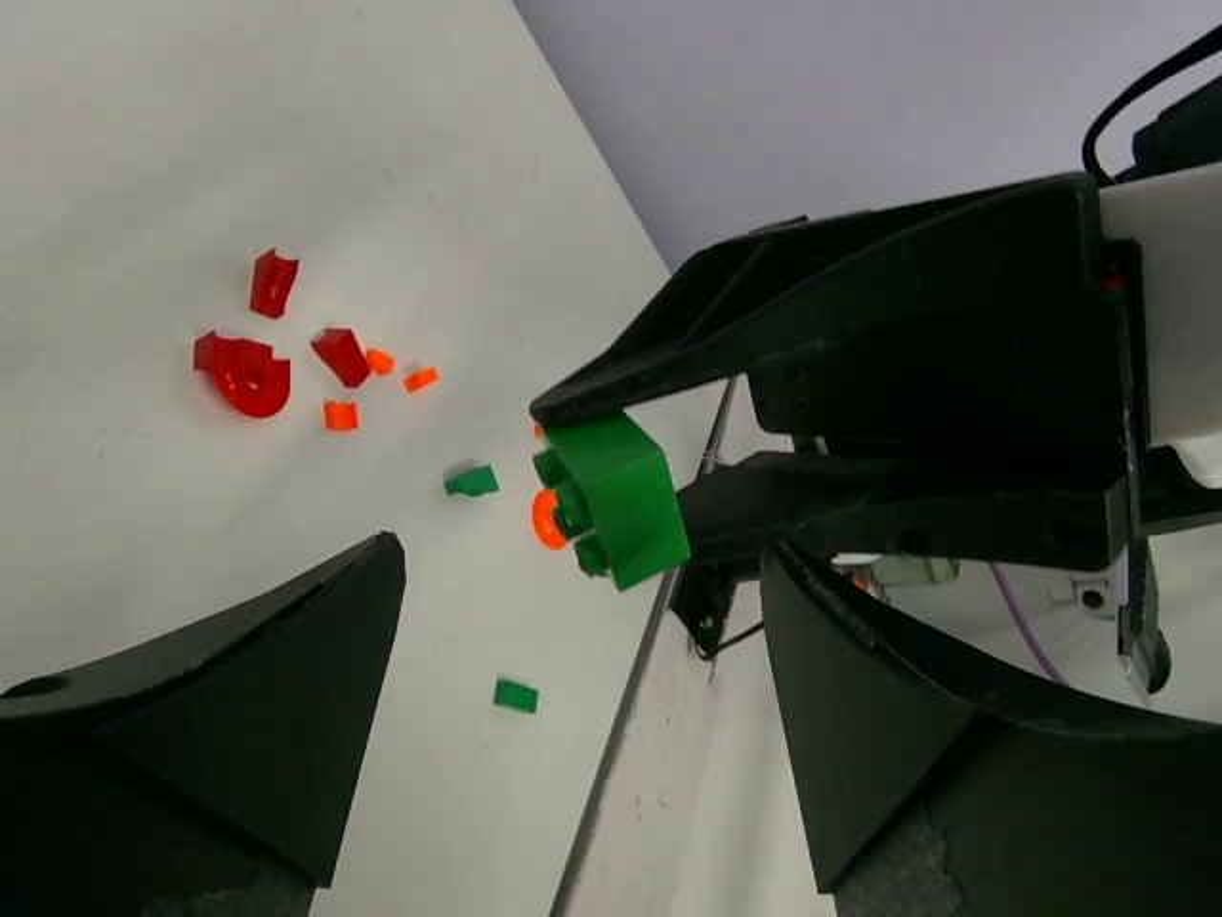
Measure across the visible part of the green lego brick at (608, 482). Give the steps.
True span ≈ 3.9 cm
Opposite edges: (584, 423), (646, 577)
Apparent span = √((646 − 584)² + (577 − 423)²) = 166 px
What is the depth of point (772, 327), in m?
0.163
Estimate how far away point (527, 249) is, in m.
0.623
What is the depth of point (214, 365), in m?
0.365
